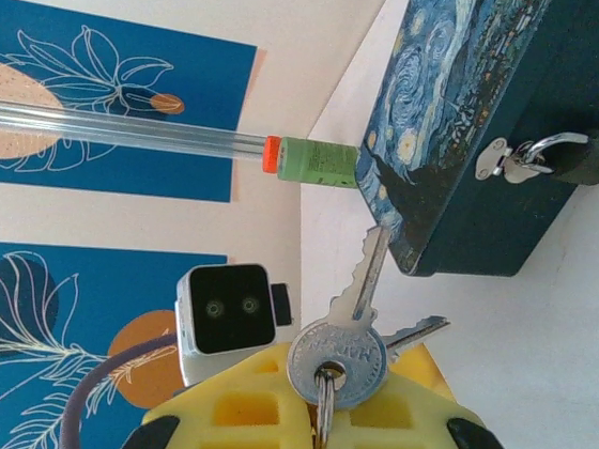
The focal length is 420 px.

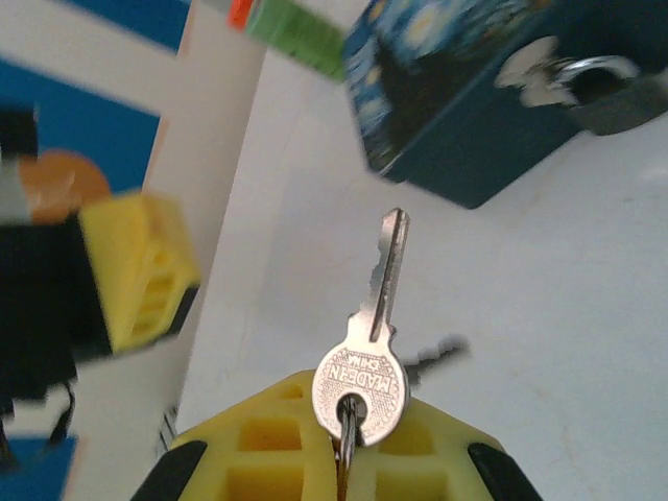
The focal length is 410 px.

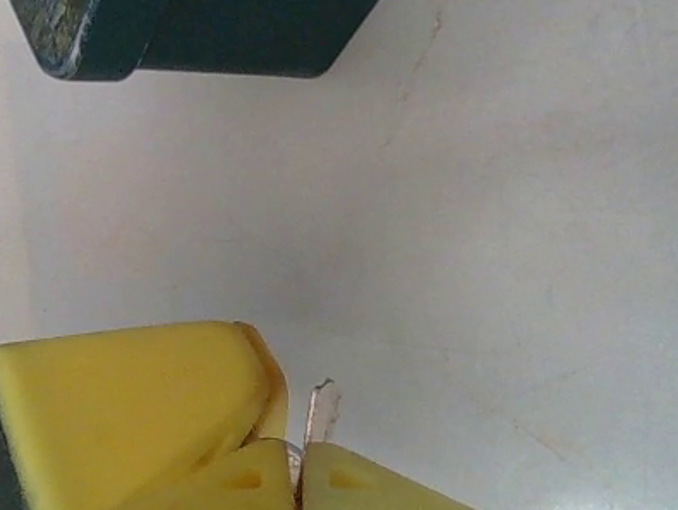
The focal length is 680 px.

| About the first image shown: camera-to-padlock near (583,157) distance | 7.6 inches |
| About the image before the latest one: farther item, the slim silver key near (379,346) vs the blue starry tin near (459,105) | the blue starry tin |
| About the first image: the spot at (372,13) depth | 21.9 inches |
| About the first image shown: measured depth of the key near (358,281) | 2.7 inches |
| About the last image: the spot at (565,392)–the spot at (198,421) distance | 3.4 inches |
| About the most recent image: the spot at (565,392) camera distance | 5.8 inches |
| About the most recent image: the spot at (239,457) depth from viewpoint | 3.3 inches |
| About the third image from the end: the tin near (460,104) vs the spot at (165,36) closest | the tin near (460,104) |
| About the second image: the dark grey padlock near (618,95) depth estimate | 6.5 inches |
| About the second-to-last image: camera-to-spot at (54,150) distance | 24.1 inches |
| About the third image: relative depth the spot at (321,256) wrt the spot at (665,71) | 2.7 inches |
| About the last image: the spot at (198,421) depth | 3.8 inches |
